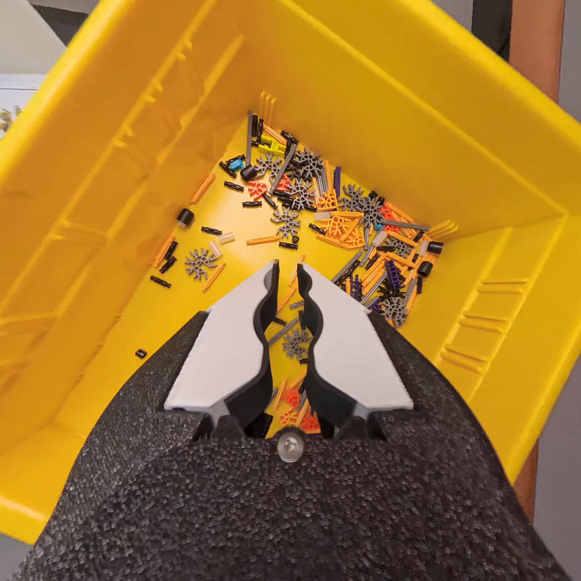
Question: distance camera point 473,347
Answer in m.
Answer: Roughly 0.133 metres from the viewpoint.

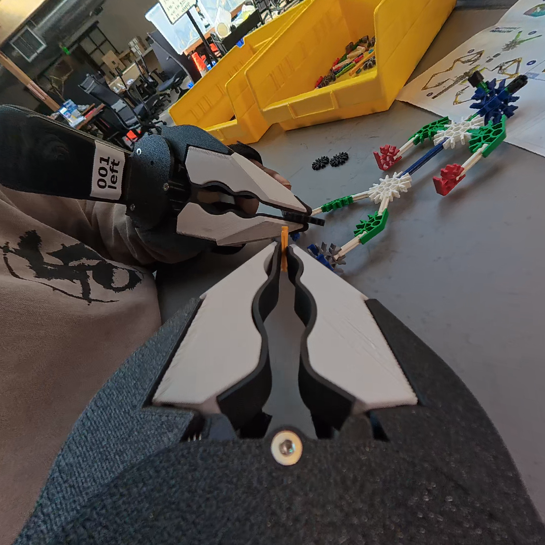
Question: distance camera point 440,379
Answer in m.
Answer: Roughly 0.066 metres from the viewpoint.

